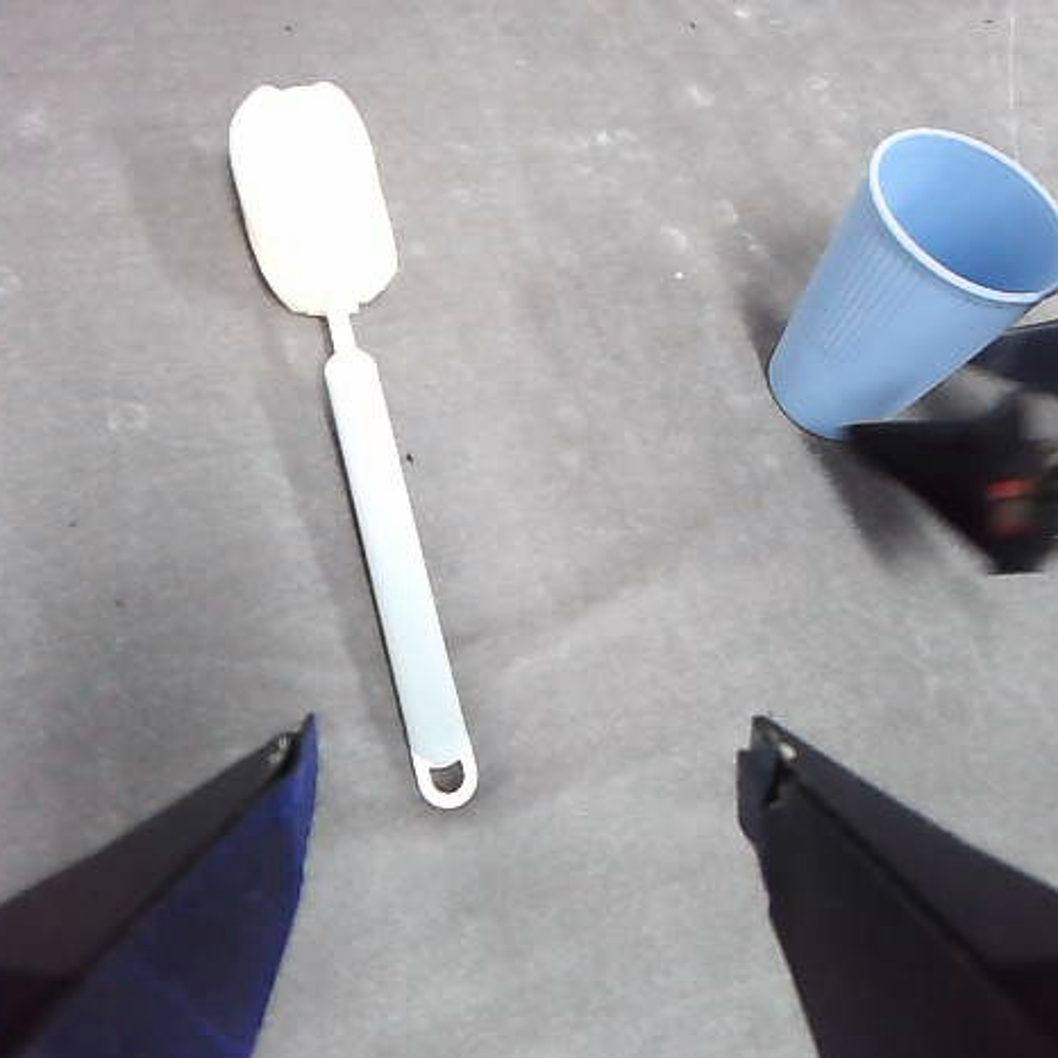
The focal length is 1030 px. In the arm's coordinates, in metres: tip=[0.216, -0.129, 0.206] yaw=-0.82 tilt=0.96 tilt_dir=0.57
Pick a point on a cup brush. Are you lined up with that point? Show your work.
Cup brush: at (387, 511)
Going straight down, the gripper lands at: (358, 1010)
Offset right in the picture ≈ -0.007 m, after correcting for the viewing angle (in raw pixels, the point is right of the landing spot)
Offset up in the picture ≈ 0.150 m
Picture right, in the arm's axes = (cos(yaw), sin(yaw)) = (cos(-0.82), sin(-0.82)) = (0.682, -0.731)
Picture up, in the arm's axes = (-sin(yaw), cos(yaw)) = (0.731, 0.682)
Move = offset right · picture right + offset up · picture up = -0.007 · (0.682, -0.731) + 0.150 · (0.731, 0.682) = (0.105, 0.107) m
Goal = tip + move = (0.216, -0.129) + (0.105, 0.107) = (0.321, -0.022) m
Distance to move = √(0.105² + 0.107²) = 0.150 m
Lined up (within 0.02 m)? 0.150 ≥ 0.02, so no
